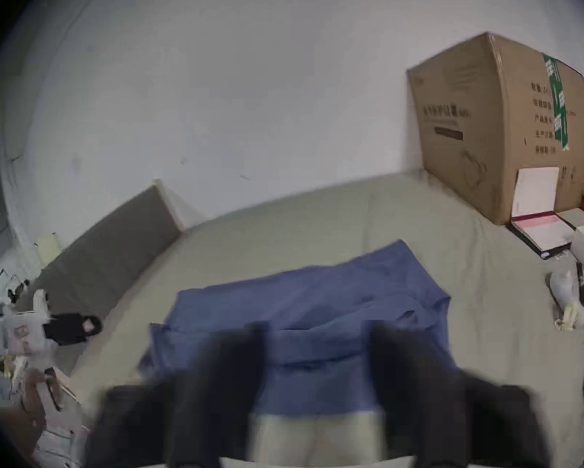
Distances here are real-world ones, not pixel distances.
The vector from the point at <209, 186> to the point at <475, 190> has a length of 1267 mm.
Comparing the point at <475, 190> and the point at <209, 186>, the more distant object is the point at <209, 186>.
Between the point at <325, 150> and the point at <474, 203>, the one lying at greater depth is the point at <325, 150>.
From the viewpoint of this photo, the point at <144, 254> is 966 mm away.
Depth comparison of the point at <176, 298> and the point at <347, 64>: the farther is the point at <347, 64>.
